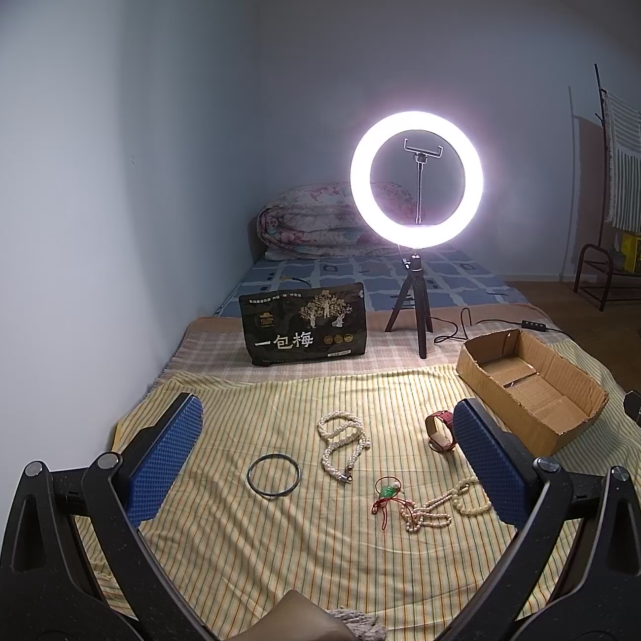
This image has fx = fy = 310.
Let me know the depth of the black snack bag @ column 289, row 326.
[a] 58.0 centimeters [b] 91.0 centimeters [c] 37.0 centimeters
[a]
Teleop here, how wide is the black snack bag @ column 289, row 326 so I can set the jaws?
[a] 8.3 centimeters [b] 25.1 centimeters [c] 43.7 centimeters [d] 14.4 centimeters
[d]
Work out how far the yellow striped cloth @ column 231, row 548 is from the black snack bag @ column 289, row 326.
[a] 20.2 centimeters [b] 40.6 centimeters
[b]
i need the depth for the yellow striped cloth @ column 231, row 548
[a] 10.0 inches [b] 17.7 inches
[a]
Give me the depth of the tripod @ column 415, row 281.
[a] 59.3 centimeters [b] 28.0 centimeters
[a]
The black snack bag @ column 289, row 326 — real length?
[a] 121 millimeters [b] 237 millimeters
[b]
